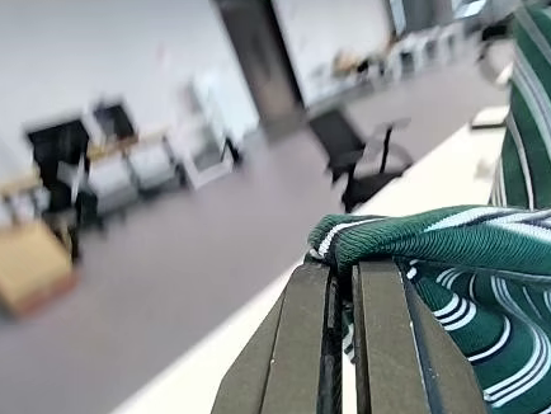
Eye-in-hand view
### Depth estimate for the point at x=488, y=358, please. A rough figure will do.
Approximately 4 in.

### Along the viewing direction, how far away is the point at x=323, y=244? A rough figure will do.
Close to 4 in.

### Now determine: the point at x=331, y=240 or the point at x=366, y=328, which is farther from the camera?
I think the point at x=331, y=240.

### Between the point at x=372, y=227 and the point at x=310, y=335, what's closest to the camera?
the point at x=310, y=335

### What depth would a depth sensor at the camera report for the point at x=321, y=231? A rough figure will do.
4 in, roughly.

